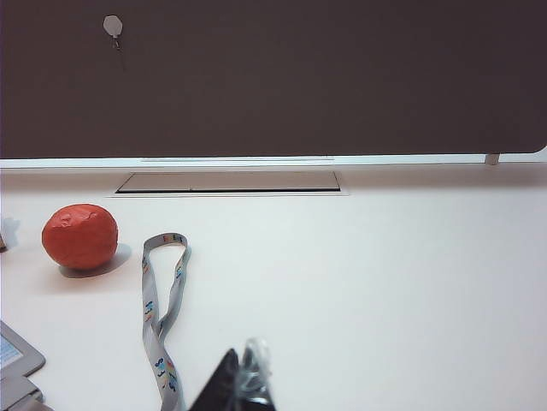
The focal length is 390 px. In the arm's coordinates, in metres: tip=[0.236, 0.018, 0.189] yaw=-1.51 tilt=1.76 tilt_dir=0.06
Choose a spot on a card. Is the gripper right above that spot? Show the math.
Card: pixel (13, 353)
Going straight down, the gripper lands: below the picture
Error right in the picture: about -0.214 m
Error up in the picture: about 0.173 m
Picture right, in the arm's axes = (cos(yaw), sin(yaw)) = (cos(-1.51), sin(-1.51)) = (0.061, -0.998)
Picture up, in the arm's axes = (-sin(yaw), cos(yaw)) = (0.998, 0.061)
Move = error right * picture right + error up * picture up = -0.214 * (0.061, -0.998) + 0.173 * (0.998, 0.061) = (0.160, 0.224) m
Goal = tip + move = (0.236, 0.018) + (0.160, 0.224) = (0.396, 0.242) m
Distance to move = sqrt(0.160^2 + 0.224^2) = 0.275 m
Lined up (within 0.02 m)? 0.275 >= 0.02, so no
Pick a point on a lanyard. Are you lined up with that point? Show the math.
Lanyard: pixel (150, 310)
Going straight down, the gripper lands: below the picture
Error right in the picture: about -0.117 m
Error up in the picture: about 0.224 m
Picture right, in the arm's axes = (cos(yaw), sin(yaw)) = (cos(-1.51), sin(-1.51)) = (0.061, -0.998)
Picture up, in the arm's axes = (-sin(yaw), cos(yaw)) = (0.998, 0.061)
Move = error right * picture right + error up * picture up = -0.117 * (0.061, -0.998) + 0.224 * (0.998, 0.061) = (0.216, 0.130) m
Goal = tip + move = (0.236, 0.018) + (0.216, 0.130) = (0.452, 0.148) m
Distance to move = sqrt(0.216^2 + 0.130^2) = 0.252 m
Lined up (within 0.02 m)? 0.252 >= 0.02, so no
